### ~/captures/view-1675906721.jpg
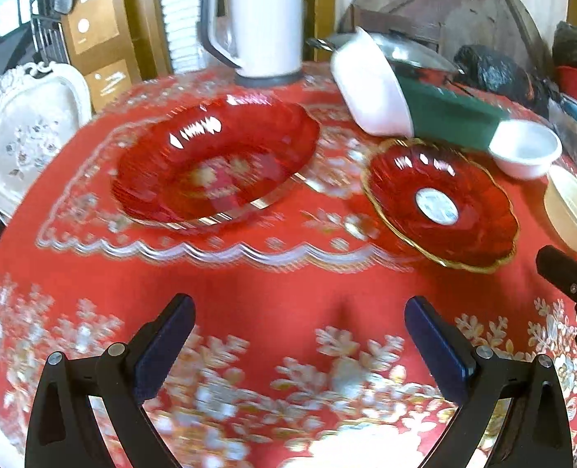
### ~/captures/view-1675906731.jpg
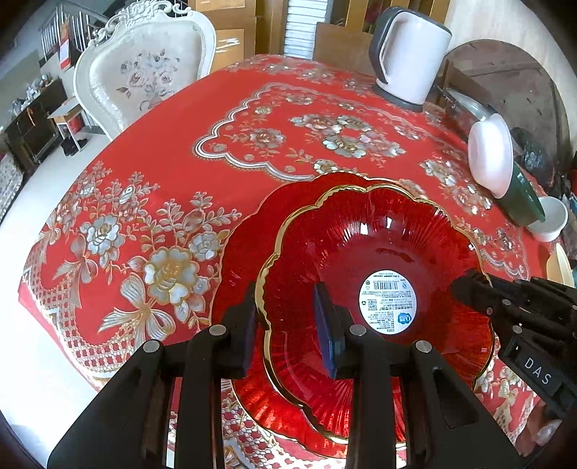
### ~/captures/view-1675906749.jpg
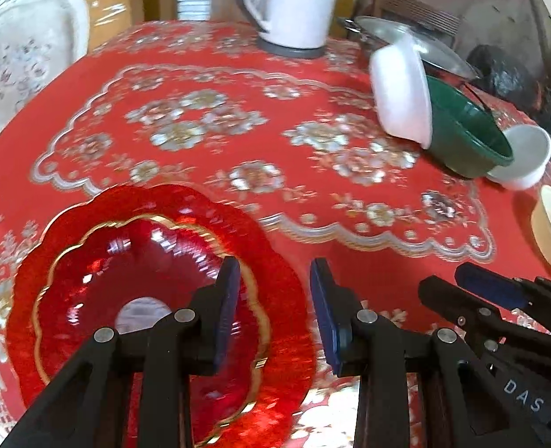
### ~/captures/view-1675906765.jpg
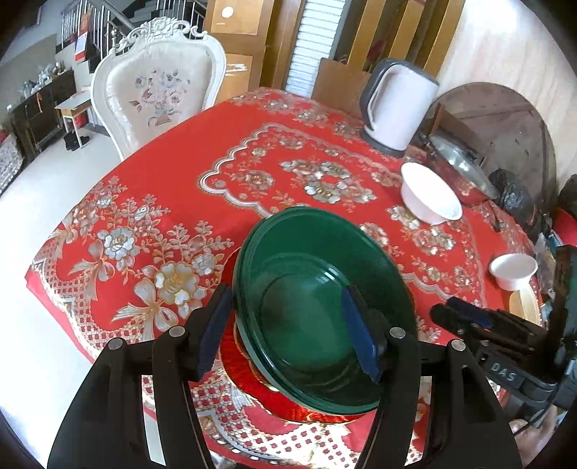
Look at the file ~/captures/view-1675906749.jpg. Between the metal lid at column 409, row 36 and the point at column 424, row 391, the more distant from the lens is the metal lid at column 409, row 36.
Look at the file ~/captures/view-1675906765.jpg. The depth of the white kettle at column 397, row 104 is 41.0 cm.
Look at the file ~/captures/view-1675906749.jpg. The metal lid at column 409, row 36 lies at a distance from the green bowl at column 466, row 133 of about 12.7 cm.
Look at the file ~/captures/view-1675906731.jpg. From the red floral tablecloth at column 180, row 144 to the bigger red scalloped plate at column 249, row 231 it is 19.7 cm.
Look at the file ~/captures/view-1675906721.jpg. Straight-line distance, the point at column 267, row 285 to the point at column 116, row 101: 63.2 cm.
